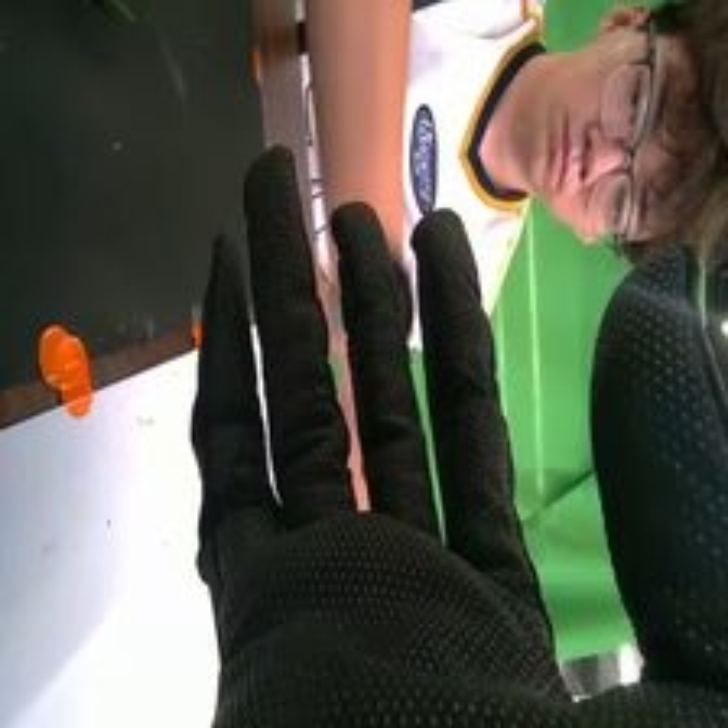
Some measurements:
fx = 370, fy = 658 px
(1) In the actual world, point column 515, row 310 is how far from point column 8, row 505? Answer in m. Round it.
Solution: about 1.31 m
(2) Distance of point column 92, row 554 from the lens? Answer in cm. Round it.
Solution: about 14 cm
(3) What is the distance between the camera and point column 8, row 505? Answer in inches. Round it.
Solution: about 5 in
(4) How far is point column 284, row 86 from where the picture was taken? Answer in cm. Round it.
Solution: about 39 cm
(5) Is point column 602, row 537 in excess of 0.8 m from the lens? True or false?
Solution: true
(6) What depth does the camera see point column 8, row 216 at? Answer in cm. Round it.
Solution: about 12 cm
